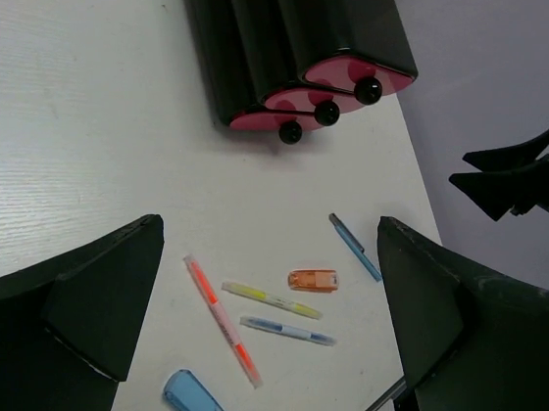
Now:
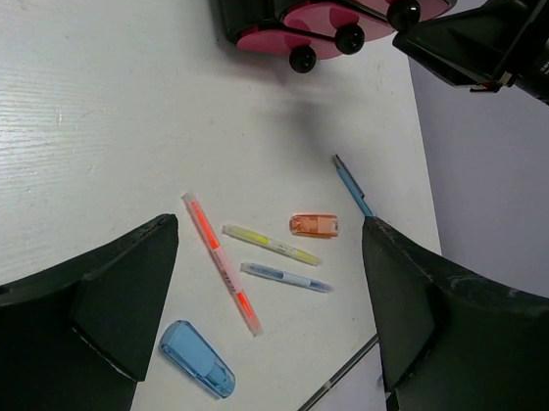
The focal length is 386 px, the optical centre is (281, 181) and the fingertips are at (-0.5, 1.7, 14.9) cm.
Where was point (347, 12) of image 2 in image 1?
[320, 93]
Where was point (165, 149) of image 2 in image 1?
[168, 218]
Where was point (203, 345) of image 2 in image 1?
[203, 393]
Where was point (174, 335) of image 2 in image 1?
[176, 382]
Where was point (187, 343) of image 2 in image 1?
[189, 391]
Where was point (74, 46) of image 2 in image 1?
[94, 141]
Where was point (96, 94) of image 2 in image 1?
[111, 177]
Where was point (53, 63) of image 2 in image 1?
[77, 155]
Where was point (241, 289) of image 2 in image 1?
[240, 341]
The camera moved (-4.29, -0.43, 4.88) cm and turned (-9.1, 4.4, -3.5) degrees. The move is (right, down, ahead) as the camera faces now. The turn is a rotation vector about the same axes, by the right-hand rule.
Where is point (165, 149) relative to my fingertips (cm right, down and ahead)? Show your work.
In image 1: (168, 218)
Lens distortion: small
Without the rotation = (168, 218) rotated by (9.1, -4.4, 3.5) degrees = (135, 149)
Parallax in x = 135 - 165 = -30 px
Pixels from centre = 135 - 281 = -146 px
Depth = (focal length * move right - pixels from centre * move ahead) / parallax = (386 * (-4.29) - (-146) * 4.88) / (-30) = (-1655.94 - (-712.48)) / (-30) = -943.46 / (-30) = 31.4 cm
Right of the camera = (x - centre x) * depth / focal length = (165 - 281) * 31.4 / 386 = -9.4 cm
Down from the camera = (y - centre y) * depth / focal length = (149 - 181) * 31.4 / 386 = -2.6 cm
From the fingertips = (right, down, depth) - fingertips = (-9.4, -2.6, 31.4) - (-0.5, 1.7, 14.9) = (-8.9, -4.3, 16.5) cm
Would closing now pinch that exact spot? no
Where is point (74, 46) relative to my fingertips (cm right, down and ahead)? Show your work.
In image 1: (94, 141)
Lens distortion: small
Without the rotation = (94, 141) rotated by (9.1, -4.4, 3.5) degrees = (54, 61)
Parallax in x = 54 - 74 = -20 px
Pixels from centre = 54 - 281 = -227 px
Depth = (focal length * move right - pixels from centre * move ahead) / parallax = (386 * (-4.29) - (-227) * 4.88) / (-20) = (-1655.94 - (-1107.76)) / (-20) = -548.18 / (-20) = 27.4 cm
Right of the camera ~ -14.9 cm
Down from the camera ~ -9.7 cm
From the fingertips = (right, down, depth) - fingertips = (-14.9, -9.7, 27.4) - (-0.5, 1.7, 14.9) = (-14.4, -11.4, 12.5) cm
Would closing now pinch that exact spot? no
